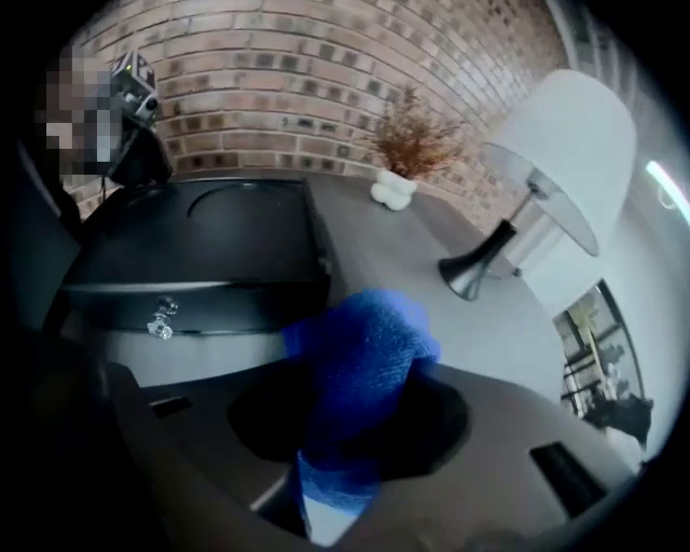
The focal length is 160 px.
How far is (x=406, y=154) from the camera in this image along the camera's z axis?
0.281 m

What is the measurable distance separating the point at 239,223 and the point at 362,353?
12.6cm

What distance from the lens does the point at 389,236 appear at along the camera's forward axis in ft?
0.971

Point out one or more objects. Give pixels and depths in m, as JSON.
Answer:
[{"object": "bunched blue terry cloth", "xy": [361, 357], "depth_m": 0.075}]

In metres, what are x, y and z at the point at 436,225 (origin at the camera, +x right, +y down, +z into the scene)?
(0.251, -0.132, 0.409)

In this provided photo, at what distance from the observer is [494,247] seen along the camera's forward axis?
0.651 ft

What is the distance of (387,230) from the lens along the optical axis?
1.016 feet

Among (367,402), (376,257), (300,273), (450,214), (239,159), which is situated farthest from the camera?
(450,214)

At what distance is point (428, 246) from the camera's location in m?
0.318

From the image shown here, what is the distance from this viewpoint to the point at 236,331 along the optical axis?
0.411 feet

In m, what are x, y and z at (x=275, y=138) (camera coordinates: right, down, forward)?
(-0.218, -0.417, 0.395)

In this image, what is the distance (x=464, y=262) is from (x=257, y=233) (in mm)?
298

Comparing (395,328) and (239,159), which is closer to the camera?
(395,328)

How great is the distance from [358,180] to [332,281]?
41.3 cm

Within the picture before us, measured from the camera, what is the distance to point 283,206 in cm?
13.7

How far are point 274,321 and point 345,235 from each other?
0.177 meters

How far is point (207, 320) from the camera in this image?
0.103 meters

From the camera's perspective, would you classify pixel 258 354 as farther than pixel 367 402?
Yes
